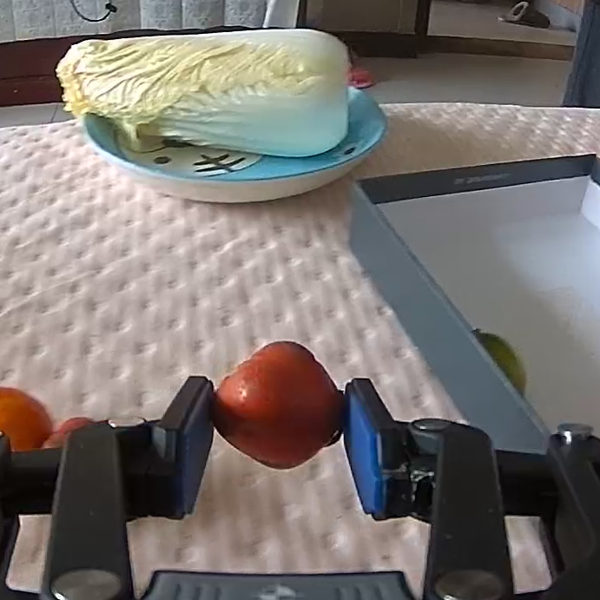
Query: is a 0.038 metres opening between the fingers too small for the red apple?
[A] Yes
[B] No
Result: B
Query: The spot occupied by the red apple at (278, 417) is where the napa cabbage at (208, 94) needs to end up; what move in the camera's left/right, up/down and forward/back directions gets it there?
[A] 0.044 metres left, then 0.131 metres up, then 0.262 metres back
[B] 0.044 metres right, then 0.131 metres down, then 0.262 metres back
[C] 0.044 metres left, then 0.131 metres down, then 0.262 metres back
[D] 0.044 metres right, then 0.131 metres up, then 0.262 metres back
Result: B
